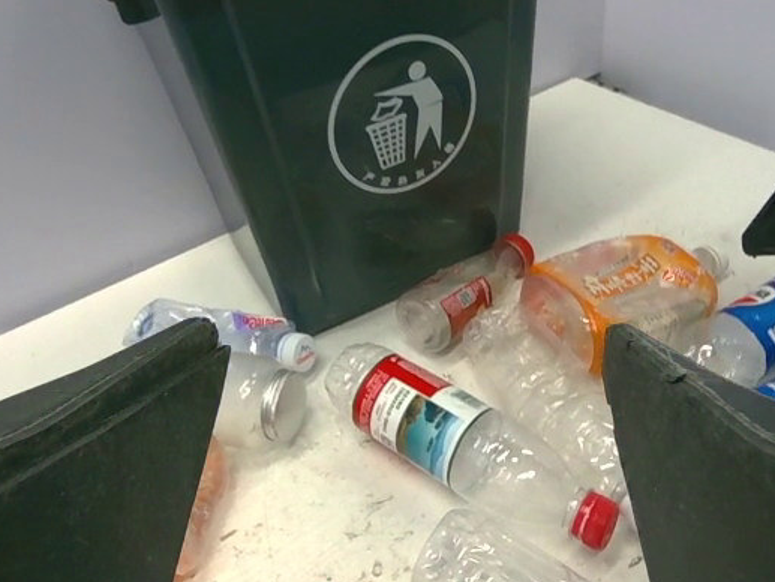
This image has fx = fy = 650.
Q1. I'd like the real length of the bottle at (414, 413), please. (Unit: meters) Return JSON.
A1. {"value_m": 0.229}

Q2. I need the width of the bottle at (414, 413). (Unit: meters) Return JSON.
A2. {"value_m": 0.058}

